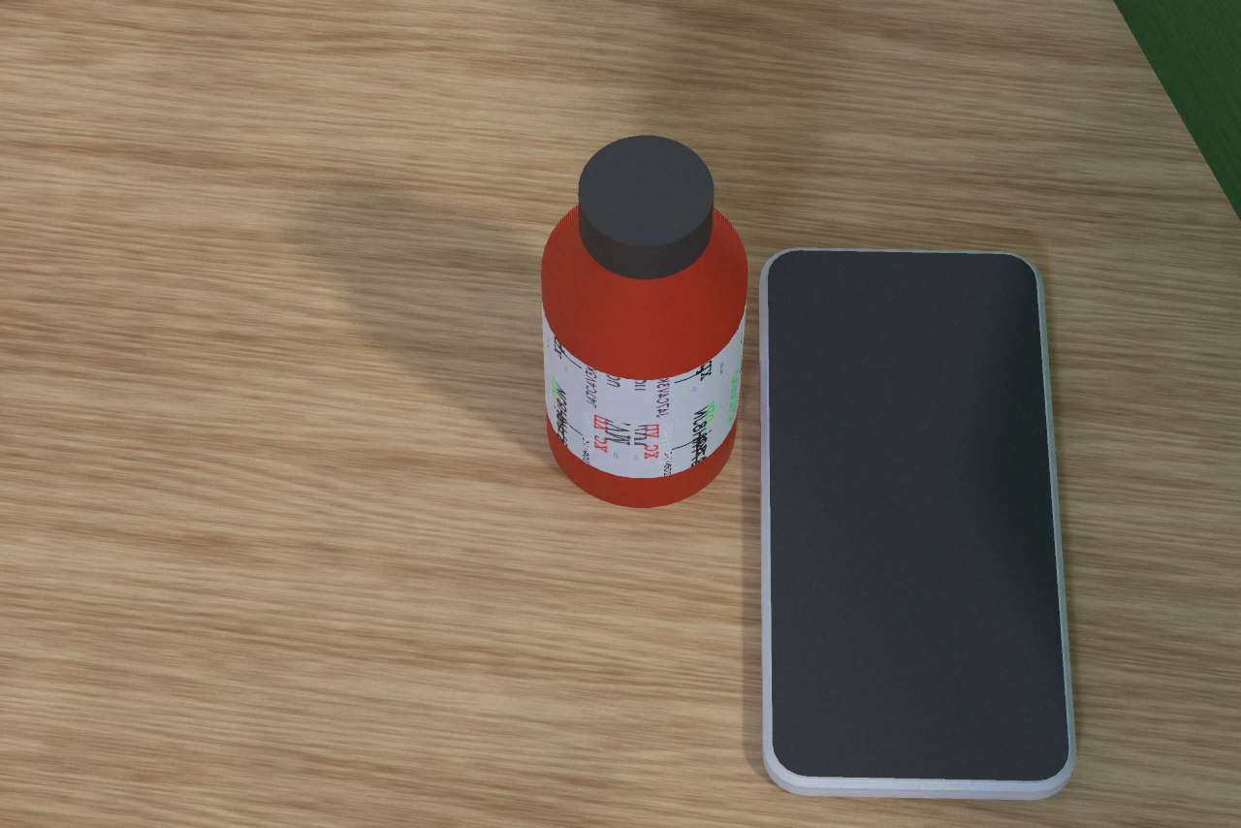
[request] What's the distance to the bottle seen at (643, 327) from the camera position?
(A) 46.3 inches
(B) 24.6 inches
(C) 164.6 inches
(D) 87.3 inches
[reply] B
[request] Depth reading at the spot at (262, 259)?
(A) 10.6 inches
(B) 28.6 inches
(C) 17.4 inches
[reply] B
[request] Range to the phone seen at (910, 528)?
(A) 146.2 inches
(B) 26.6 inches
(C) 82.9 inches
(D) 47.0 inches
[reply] B
